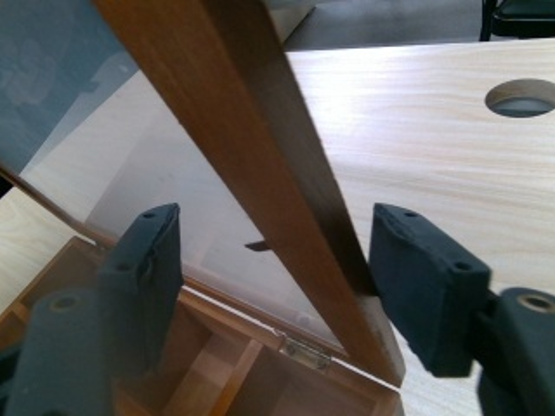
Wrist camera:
Input: please estimate depth for the spot at column 436, row 240
In centimeters, please. Digits only.
Output: 8.7
Input: From the viewpoint of this shot, is the spot at column 182, row 349 under 53 cm away?
Output: yes
Input: For this image, determine the depth of the spot at column 21, row 196. In centimeters, please. Digits only.
Output: 47.1
